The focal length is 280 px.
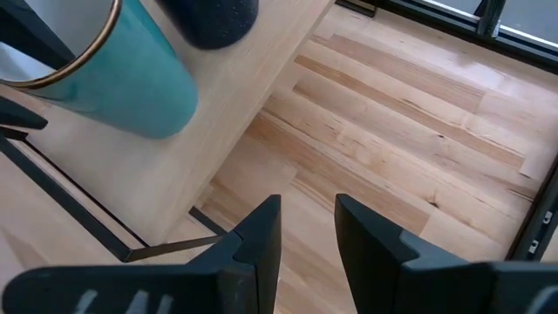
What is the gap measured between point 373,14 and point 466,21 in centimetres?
12.9

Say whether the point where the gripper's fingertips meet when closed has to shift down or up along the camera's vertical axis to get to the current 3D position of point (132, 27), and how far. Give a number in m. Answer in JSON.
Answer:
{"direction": "up", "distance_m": 0.100}

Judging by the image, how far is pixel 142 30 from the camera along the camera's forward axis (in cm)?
18.7

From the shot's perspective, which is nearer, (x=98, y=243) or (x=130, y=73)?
(x=130, y=73)

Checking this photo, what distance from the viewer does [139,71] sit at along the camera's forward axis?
0.627 ft

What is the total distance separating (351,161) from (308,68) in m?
0.158

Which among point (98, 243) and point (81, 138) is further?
point (98, 243)

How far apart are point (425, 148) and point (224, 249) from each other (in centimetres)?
36.4

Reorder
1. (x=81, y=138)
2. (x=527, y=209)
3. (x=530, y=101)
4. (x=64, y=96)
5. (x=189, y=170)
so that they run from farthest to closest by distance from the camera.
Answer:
(x=530, y=101) → (x=527, y=209) → (x=81, y=138) → (x=189, y=170) → (x=64, y=96)

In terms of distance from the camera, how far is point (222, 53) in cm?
28.0

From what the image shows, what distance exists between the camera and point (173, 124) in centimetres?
25.3

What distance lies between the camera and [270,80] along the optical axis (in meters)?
0.264

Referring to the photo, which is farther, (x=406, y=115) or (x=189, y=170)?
(x=406, y=115)

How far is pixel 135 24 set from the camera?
0.589 feet

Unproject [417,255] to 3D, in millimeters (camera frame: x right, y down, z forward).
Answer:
(29, 21, 61)

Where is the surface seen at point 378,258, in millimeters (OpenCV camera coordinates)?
(22, 24, 67)

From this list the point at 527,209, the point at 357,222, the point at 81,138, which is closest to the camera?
the point at 357,222

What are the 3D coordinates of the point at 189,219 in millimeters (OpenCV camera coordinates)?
(-133, 86, 395)

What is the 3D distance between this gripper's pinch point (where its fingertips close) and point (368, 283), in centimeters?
4.0

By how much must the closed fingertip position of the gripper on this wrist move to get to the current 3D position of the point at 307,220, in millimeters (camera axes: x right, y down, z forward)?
(19, 63, 261)

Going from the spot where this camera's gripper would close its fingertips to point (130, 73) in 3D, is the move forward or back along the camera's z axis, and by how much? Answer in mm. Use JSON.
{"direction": "forward", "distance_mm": 76}

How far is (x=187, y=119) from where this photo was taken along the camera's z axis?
262mm

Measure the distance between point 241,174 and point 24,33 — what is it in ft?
0.908

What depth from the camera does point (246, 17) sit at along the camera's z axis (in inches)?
10.40

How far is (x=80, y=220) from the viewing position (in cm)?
22.4

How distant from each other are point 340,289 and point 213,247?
323mm

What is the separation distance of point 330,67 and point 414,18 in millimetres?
145
